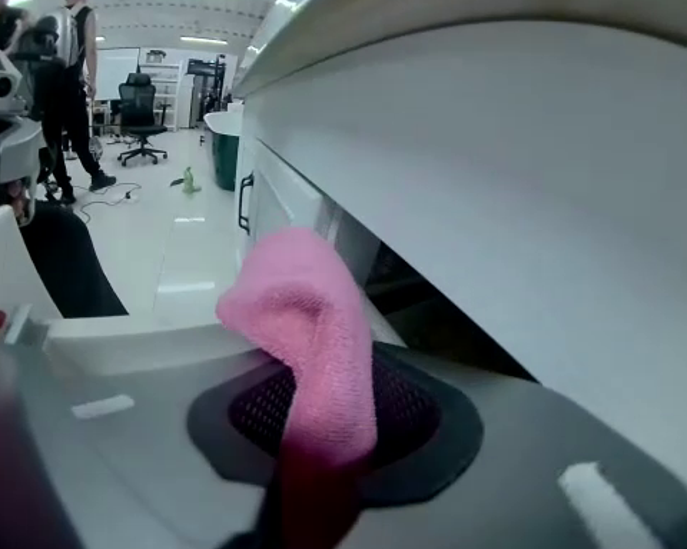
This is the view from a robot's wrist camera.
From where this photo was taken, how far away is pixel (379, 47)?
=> Looks like 6.6 centimeters.
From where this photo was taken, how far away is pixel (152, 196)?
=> Looks like 129.6 centimeters.
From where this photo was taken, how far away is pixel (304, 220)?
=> Looks like 16.7 centimeters.
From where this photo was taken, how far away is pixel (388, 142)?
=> Looks like 7.9 centimeters.
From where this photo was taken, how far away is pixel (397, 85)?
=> Looks like 6.6 centimeters.
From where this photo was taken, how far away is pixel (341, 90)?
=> Looks like 9.8 centimeters.
